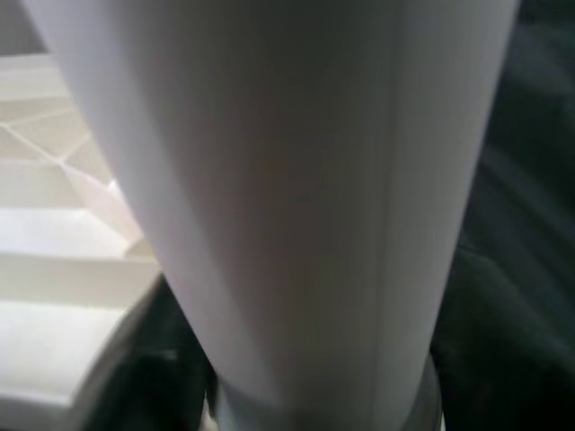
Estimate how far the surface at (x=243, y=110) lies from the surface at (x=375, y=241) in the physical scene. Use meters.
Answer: About 0.03 m.
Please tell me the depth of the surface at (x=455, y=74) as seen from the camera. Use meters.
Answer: About 0.05 m.
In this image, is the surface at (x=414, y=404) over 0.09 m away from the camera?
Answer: No.
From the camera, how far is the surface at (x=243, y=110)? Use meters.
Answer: About 0.05 m.
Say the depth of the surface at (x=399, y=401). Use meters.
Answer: About 0.06 m.
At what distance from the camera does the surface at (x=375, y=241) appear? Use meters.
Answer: About 0.05 m.
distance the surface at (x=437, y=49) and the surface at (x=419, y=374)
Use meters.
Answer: About 0.05 m.
